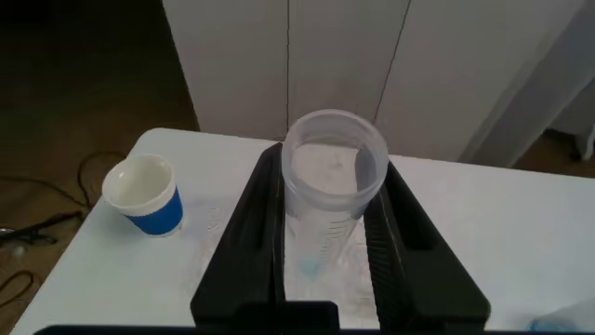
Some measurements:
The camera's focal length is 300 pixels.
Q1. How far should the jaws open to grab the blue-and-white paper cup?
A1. Around 73 mm

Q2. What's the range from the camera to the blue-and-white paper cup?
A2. Around 340 mm

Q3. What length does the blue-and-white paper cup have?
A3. Around 103 mm

